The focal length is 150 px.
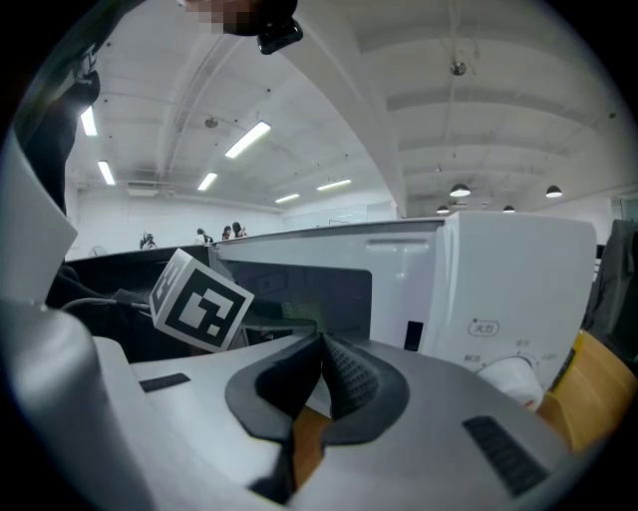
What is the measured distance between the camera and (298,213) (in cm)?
616.3

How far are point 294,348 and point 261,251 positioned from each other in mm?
112

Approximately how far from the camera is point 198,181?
3.893 metres

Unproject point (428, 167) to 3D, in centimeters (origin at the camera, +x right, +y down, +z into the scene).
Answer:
(336.8, -284.2, 379.7)

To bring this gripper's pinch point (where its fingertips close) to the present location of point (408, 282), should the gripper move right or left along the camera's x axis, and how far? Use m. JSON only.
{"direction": "right", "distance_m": 0.058}

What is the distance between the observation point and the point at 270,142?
3.119m

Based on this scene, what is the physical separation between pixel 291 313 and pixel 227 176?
5.750 meters

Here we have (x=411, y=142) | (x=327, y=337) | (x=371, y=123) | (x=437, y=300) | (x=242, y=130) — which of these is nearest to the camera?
(x=437, y=300)

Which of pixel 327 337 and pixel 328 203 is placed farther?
pixel 328 203

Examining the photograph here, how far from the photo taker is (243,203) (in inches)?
209.00

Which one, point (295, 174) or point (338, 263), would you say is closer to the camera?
point (338, 263)

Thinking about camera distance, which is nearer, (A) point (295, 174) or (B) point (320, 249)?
(B) point (320, 249)

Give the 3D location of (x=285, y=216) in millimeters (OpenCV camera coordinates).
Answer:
(-1558, -1734, 6234)

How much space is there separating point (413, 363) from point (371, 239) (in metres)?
0.073

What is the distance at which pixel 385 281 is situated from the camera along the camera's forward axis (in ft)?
0.298

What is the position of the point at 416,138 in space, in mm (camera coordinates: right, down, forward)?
(2355, -2965, 2835)

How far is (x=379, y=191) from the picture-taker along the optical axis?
5060 millimetres

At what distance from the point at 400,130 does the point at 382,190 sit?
2416 mm

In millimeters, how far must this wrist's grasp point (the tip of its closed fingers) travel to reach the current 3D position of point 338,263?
51

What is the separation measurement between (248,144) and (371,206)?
14.507 ft

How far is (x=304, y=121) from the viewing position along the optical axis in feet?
8.530

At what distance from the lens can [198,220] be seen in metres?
4.317

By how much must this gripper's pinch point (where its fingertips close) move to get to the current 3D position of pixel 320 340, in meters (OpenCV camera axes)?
(0.006, 0.006, -0.009)

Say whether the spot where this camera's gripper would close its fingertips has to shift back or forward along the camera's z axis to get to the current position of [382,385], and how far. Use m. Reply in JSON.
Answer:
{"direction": "back", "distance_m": 0.058}

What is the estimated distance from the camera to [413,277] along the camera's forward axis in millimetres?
80

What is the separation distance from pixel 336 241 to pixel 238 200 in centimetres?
633.5

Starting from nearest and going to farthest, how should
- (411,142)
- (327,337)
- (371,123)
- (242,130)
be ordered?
(327,337), (371,123), (242,130), (411,142)
